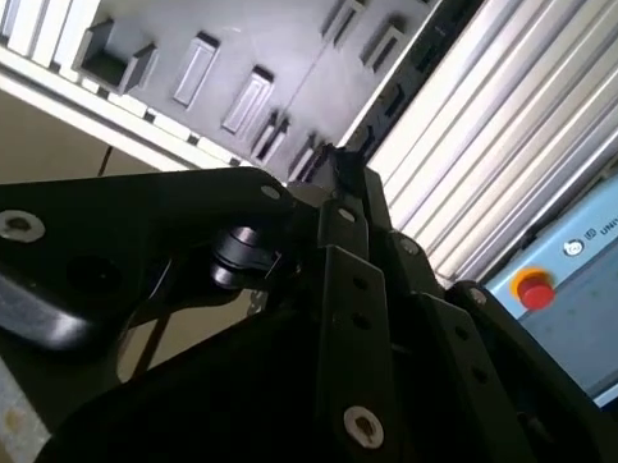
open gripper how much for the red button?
I'd say 2.9 cm.
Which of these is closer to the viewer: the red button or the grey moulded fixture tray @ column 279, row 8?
The grey moulded fixture tray.
